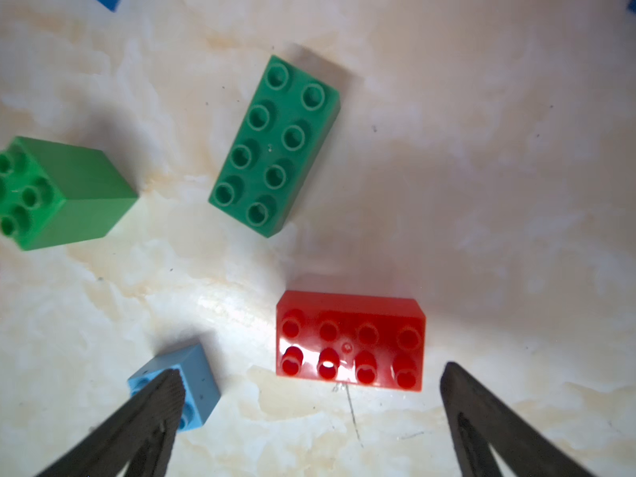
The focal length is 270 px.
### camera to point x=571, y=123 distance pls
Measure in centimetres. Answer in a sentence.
From the viewpoint of this photo, point x=571, y=123 is 11.4 cm away.

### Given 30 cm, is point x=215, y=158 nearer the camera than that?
Yes.

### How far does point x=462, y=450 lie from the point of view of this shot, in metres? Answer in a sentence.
In this image, the depth of point x=462, y=450 is roughly 0.087 m.

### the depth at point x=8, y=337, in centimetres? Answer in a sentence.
Point x=8, y=337 appears at a camera distance of 16.2 cm.

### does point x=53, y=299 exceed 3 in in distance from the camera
Yes.

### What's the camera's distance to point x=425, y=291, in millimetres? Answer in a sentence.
From the viewpoint of this photo, point x=425, y=291 is 130 mm away.

